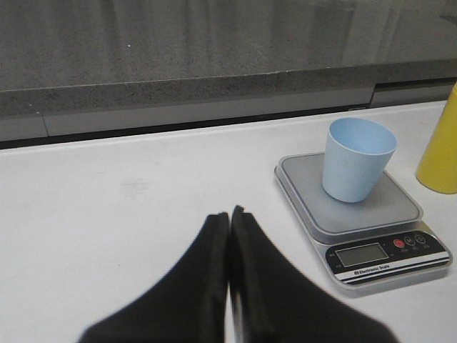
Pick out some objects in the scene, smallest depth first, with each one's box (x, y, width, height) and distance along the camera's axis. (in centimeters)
- digital kitchen scale: [275, 153, 177, 136], 40.5 cm
- light blue cup: [323, 117, 74, 85], 43.1 cm
- yellow cylinder: [416, 84, 41, 110], 48.6 cm

